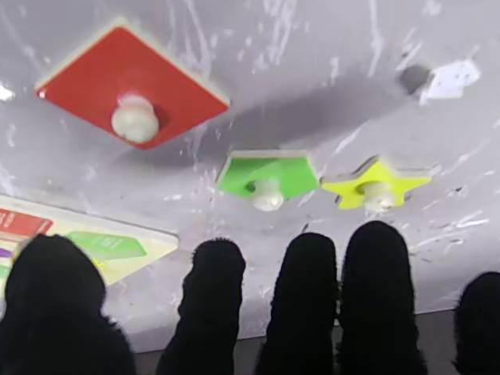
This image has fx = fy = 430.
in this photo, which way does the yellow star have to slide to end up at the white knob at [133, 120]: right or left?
left
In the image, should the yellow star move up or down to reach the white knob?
up
